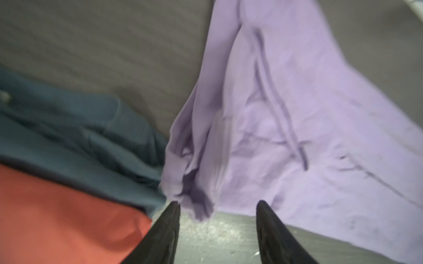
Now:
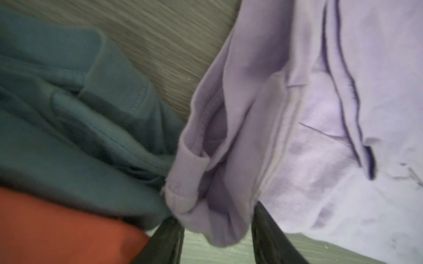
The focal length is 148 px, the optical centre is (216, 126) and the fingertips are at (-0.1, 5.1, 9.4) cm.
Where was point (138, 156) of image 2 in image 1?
[141, 168]
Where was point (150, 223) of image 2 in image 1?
[150, 210]
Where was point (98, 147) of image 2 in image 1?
[116, 165]
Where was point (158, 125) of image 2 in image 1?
[152, 147]
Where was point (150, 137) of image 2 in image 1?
[148, 155]
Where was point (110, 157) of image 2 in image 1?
[123, 170]
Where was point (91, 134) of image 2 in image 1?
[111, 157]
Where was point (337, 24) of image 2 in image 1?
[266, 69]
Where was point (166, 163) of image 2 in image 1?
[159, 172]
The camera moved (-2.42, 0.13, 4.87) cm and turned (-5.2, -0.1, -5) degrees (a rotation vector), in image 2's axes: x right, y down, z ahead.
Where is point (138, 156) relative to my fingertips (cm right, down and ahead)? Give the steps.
Match in image 1: (141, 168)
Lens distortion: small
Corrected for the turn = (141, 168) rotated by (5.2, 0.1, 5) degrees = (140, 147)
Shift in y = 147 - 156 = -9 px, too small to triangulate
Depth: about 7.7 cm
Right of the camera = (x - centre x) * depth / focal length = (138 - 216) * 7.7 / 148 = -4.1 cm
Down from the camera = (y - centre y) * depth / focal length = (156 - 126) * 7.7 / 148 = 1.6 cm
Offset = (right, down, depth) - fingertips = (-4.1, 1.6, 7.7) - (-0.1, 5.1, 9.4) = (-4.0, -3.5, -1.7) cm
Would closing now pinch that exact spot? no
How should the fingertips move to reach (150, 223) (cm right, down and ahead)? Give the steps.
Match in image 1: (150, 210)
Lens distortion: small
Corrected for the turn = (150, 210) rotated by (5.2, 0.1, 5) degrees = (147, 187)
Shift in y = 187 - 223 = -36 px
Pixels from centre = 187 - 126 = 61 px
Depth = (focal length * move down - pixels from centre * move ahead) / shift = (148 * 0.13 - 61 * 4.87) / (-36) = (19.24 - 297.07) / (-36) = -277.83 / (-36) = 7.7 cm
Right of the camera: about -3.5 cm
Down from the camera: about 4.7 cm
Offset = (right, down, depth) - fingertips = (-3.5, 4.7, 7.7) - (-0.1, 5.1, 9.4) = (-3.4, -0.4, -1.7) cm
Would closing now pinch that exact spot? maybe
